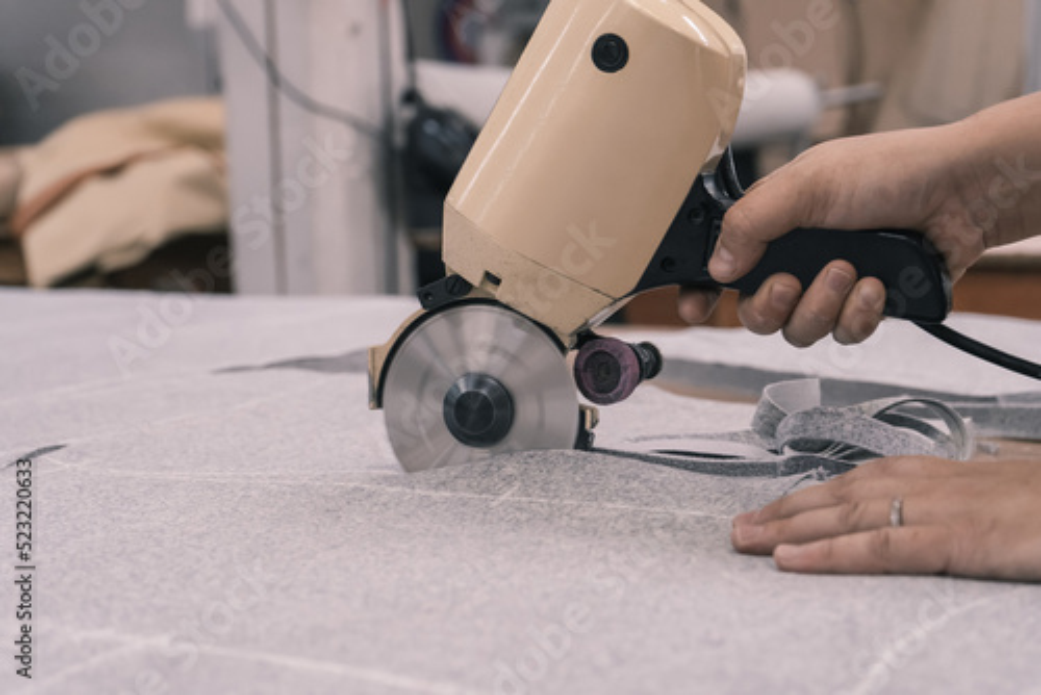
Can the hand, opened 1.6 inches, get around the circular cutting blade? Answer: nope
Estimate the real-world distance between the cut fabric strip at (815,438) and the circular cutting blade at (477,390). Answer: ~7.2 inches
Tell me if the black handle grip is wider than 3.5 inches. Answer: nope
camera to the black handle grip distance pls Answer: ~31.2 inches
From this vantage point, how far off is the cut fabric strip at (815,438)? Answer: ~32.6 inches
